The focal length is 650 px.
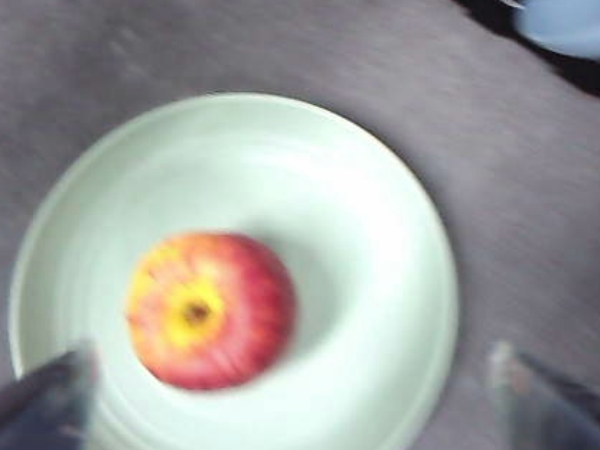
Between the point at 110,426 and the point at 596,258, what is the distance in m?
0.240

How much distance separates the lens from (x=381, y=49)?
340 millimetres

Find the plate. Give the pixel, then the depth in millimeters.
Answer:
[358, 238], 312 millimeters

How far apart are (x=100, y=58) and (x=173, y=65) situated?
0.130ft

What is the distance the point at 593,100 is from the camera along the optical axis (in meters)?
0.327

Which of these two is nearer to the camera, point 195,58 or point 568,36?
point 568,36

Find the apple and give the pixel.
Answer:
(209, 310)

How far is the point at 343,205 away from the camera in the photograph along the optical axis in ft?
1.036

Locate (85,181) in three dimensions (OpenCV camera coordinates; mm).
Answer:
(-101, -21, 307)

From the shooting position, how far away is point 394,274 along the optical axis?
303mm

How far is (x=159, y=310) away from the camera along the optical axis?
24.8 cm

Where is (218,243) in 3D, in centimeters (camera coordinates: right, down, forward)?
(-3.2, 0.7, 25.3)

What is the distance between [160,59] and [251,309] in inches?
6.54

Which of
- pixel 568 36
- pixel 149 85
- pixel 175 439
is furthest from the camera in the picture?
pixel 149 85

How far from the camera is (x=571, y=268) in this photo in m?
0.310

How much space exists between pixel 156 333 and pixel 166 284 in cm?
1.9

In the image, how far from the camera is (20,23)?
13.94 inches

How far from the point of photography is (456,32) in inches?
13.35
